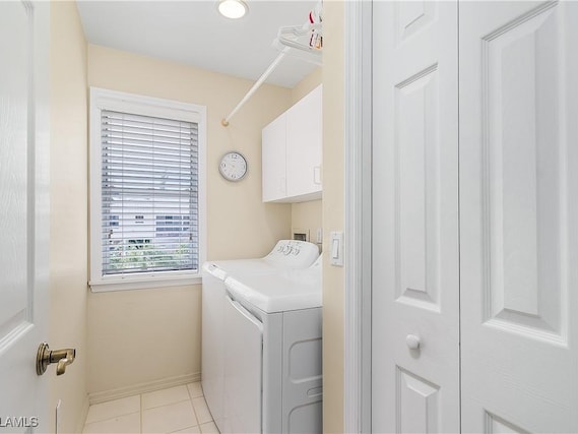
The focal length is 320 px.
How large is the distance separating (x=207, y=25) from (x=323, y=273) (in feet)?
5.97

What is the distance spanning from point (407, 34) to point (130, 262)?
2.35 metres

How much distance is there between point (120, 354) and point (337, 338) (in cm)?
198

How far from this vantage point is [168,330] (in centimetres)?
251

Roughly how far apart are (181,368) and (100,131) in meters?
1.92

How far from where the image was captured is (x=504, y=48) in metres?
0.68

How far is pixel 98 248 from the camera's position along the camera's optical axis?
7.52 feet

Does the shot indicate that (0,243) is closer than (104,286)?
Yes

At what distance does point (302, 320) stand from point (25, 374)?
86 cm

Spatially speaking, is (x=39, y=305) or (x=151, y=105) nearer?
(x=39, y=305)

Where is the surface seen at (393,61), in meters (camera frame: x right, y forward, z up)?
(0.32, 0.97, 0.48)

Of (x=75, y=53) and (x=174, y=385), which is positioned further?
(x=174, y=385)

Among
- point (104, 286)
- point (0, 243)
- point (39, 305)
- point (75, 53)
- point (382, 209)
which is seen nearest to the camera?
point (0, 243)

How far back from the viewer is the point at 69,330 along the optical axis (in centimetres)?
162

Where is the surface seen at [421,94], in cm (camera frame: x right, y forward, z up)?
(37, 88, 34)

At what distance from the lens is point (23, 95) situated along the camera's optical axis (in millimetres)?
676

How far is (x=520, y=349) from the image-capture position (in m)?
0.65

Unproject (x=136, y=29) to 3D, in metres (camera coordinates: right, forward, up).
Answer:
(-1.02, 2.13, 1.26)

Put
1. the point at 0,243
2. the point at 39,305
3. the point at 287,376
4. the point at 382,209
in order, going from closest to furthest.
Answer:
the point at 0,243 → the point at 39,305 → the point at 382,209 → the point at 287,376

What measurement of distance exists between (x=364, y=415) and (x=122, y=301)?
2.01 meters

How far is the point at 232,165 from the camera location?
8.99 ft

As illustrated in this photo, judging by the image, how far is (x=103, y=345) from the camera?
232cm

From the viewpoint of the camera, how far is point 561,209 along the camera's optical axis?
59cm
